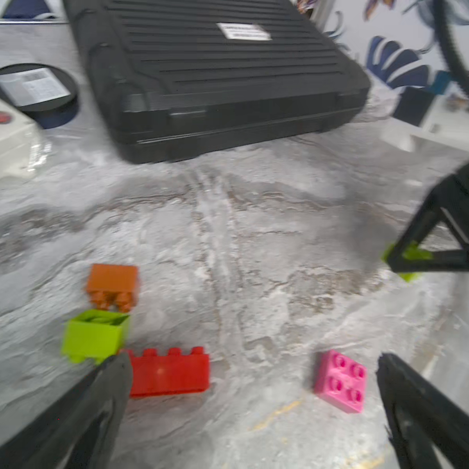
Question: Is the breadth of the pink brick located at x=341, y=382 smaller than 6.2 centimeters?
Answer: Yes.

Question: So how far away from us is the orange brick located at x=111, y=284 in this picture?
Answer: 18.8 centimeters or so.

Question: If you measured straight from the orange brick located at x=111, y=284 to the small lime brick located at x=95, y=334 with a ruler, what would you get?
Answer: roughly 3.2 centimeters

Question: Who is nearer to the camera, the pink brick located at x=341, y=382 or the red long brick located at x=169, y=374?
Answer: the red long brick

